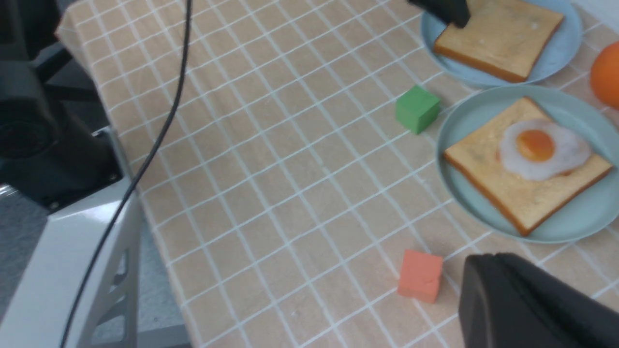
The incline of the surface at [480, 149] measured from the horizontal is 2 degrees.
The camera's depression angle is 60 degrees.
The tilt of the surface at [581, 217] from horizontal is 13 degrees.
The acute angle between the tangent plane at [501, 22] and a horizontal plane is 5 degrees.
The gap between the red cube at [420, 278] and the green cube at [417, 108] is 150 millimetres.
